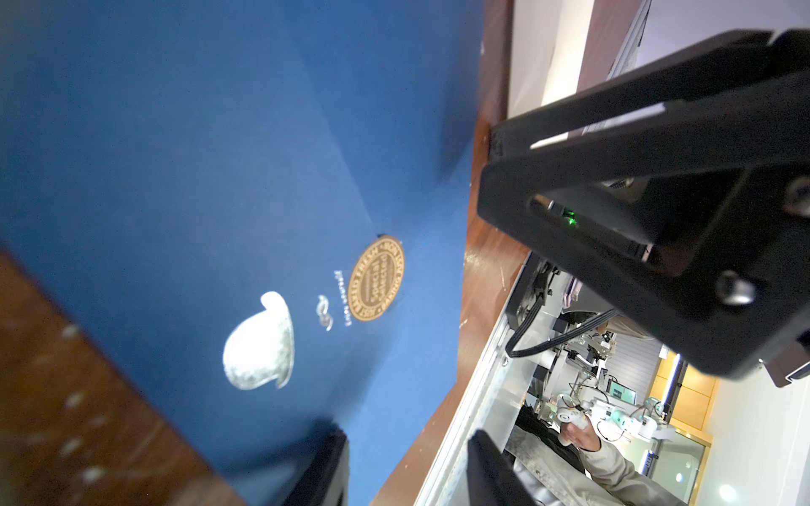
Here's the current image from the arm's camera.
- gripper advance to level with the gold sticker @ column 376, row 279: 18 mm.
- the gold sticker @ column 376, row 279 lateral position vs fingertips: Left 9 mm.
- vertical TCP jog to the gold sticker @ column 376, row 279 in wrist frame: Up 45 mm.
